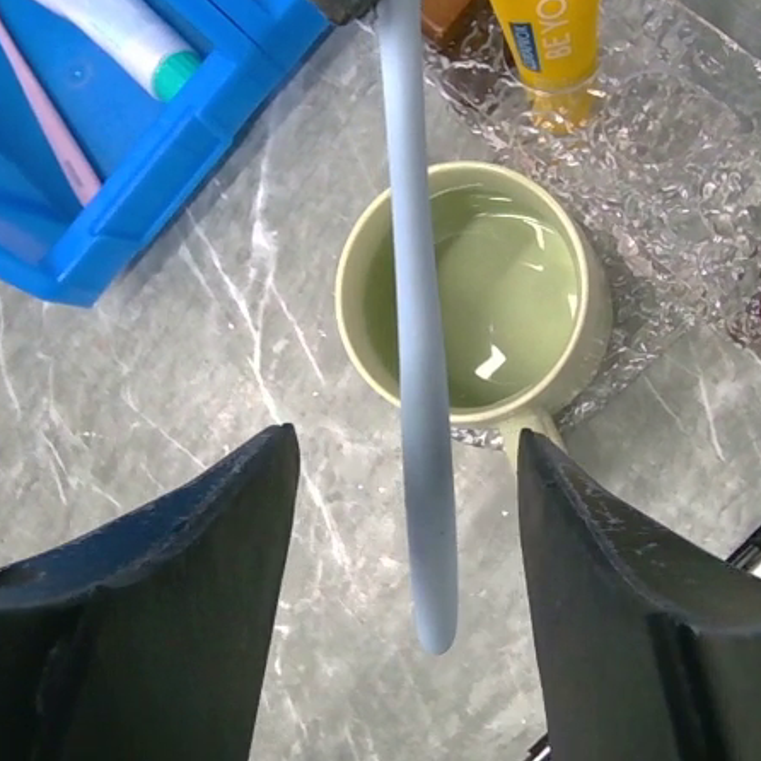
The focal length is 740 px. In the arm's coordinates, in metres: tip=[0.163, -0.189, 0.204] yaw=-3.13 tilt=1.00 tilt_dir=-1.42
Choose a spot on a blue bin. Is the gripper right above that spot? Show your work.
Blue bin: at (290, 21)
Where the gripper would land: (513, 436)
Error right in the image ≈ -0.093 m
Error up in the image ≈ 0.182 m
Image right, in the arm's axes = (cos(yaw), sin(yaw)) = (cos(-3.13), sin(-3.13)) = (-1.000, -0.012)
Image up, in the arm's axes = (-sin(yaw), cos(yaw)) = (0.012, -1.000)
Move = error right · image right + error up · image up = -0.093 · (-1.000, -0.012) + 0.182 · (0.012, -1.000) = (0.095, -0.181) m
Goal = tip + move = (0.163, -0.189) + (0.095, -0.181) = (0.258, -0.370) m
Distance to move = √(0.095² + (-0.181)²) = 0.204 m
Lined up (within 0.02 m)? 0.204 ≥ 0.02, so no
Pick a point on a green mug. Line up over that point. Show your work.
Green mug: at (521, 275)
Where the gripper would land: (513, 436)
Error right in the image ≈ 0.005 m
Error up in the image ≈ 0.072 m
Image right, in the arm's axes = (cos(yaw), sin(yaw)) = (cos(-3.13), sin(-3.13)) = (-1.000, -0.012)
Image up, in the arm's axes = (-sin(yaw), cos(yaw)) = (0.012, -1.000)
Move = error right · image right + error up · image up = 0.005 · (-1.000, -0.012) + 0.072 · (0.012, -1.000) = (-0.004, -0.072) m
Goal = tip + move = (0.163, -0.189) + (-0.004, -0.072) = (0.159, -0.261) m
Distance to move = √((-0.004)² + (-0.072)²) = 0.072 m
Already lined up (within 0.02 m)? 0.072 ≥ 0.02, so no
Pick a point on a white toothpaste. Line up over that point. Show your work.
White toothpaste: at (159, 62)
Where the gripper would land: (513, 436)
Error right in the image ≈ -0.166 m
Error up in the image ≈ 0.177 m
Image right, in the arm's axes = (cos(yaw), sin(yaw)) = (cos(-3.13), sin(-3.13)) = (-1.000, -0.012)
Image up, in the arm's axes = (-sin(yaw), cos(yaw)) = (0.012, -1.000)
Move = error right · image right + error up · image up = -0.166 · (-1.000, -0.012) + 0.177 · (0.012, -1.000) = (0.168, -0.175) m
Goal = tip + move = (0.163, -0.189) + (0.168, -0.175) = (0.331, -0.364) m
Distance to move = √(0.168² + (-0.175)²) = 0.243 m
Already lined up (within 0.02 m)? 0.243 ≥ 0.02, so no
